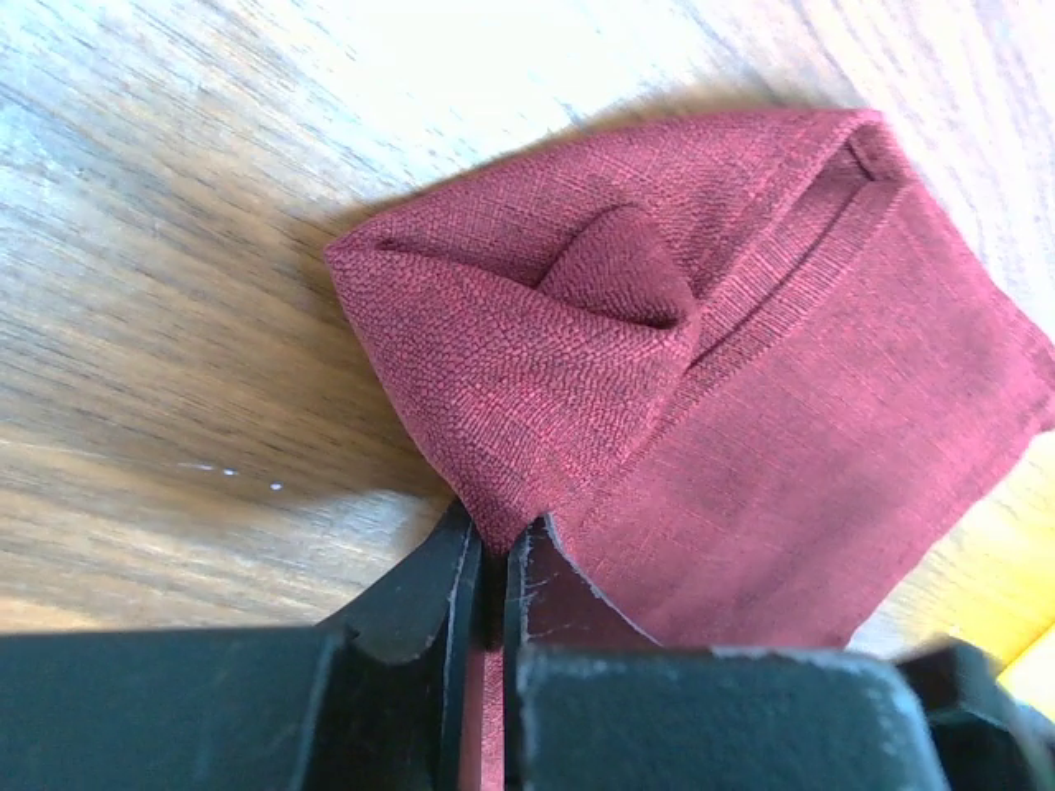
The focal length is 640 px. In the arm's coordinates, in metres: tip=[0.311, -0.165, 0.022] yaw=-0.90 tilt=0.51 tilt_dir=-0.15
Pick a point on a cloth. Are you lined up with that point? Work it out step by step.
Cloth: pixel (712, 338)
Going straight down, the gripper lands at: (485, 478)
Error right in the picture ≈ 0.057 m
Error up in the picture ≈ 0.031 m
Picture right, in the arm's axes = (cos(yaw), sin(yaw)) = (cos(-0.90), sin(-0.90)) = (0.622, -0.783)
Picture up, in the arm's axes = (-sin(yaw), cos(yaw)) = (0.783, 0.622)
Move = error right · picture right + error up · picture up = 0.057 · (0.622, -0.783) + 0.031 · (0.783, 0.622) = (0.060, -0.025) m
Goal = tip + move = (0.311, -0.165) + (0.060, -0.025) = (0.371, -0.190) m
Length of the move = √(0.060² + (-0.025)²) = 0.065 m
Lined up (within 0.02 m)? 0.065 ≥ 0.02, so no
